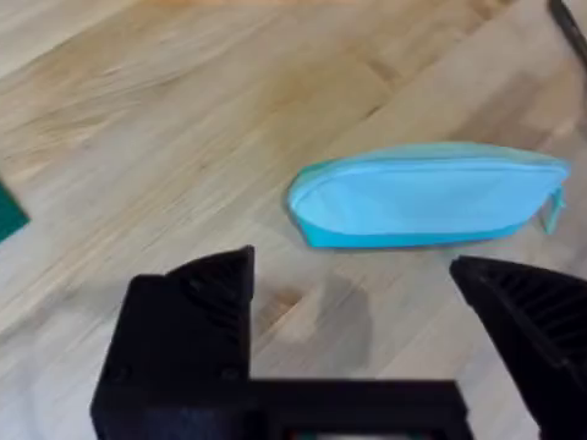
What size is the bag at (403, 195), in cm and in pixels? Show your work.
True size ~ 22.9 cm
Endpoints: (287, 202), (561, 187)
Apparent size = sqrt((561 - 287)**2 + (202 - 187)**2) = 274 px
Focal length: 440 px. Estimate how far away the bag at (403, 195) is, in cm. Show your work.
Distance from the camera = focal length * true size / apparent size = 440 * 22.9 / 274 = 36.8 cm
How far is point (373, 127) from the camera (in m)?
0.44
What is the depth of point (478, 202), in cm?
35.7
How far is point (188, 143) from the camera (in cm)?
40.4
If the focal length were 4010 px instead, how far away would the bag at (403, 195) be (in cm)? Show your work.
Distance from the camera = focal length * true size / apparent size = 4010 * 22.9 / 274 = 335.1 cm
